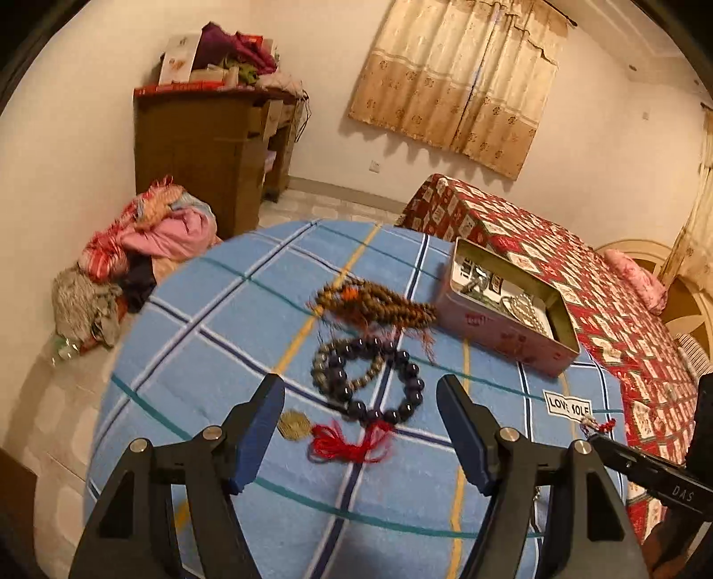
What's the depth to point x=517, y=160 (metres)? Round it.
1.8 m

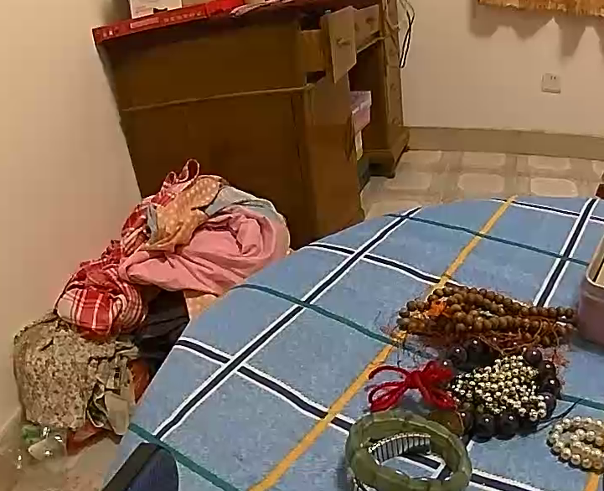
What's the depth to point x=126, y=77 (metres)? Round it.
1.3 m

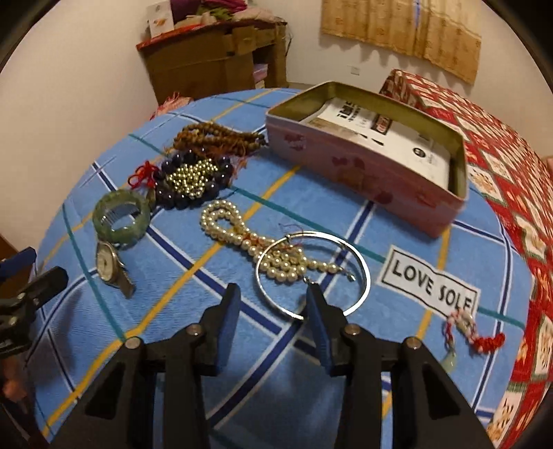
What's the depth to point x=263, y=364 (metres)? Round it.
0.1 m

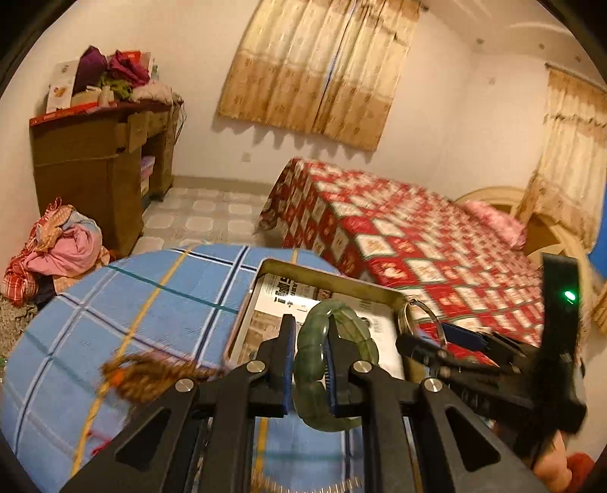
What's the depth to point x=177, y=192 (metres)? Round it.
1.7 m

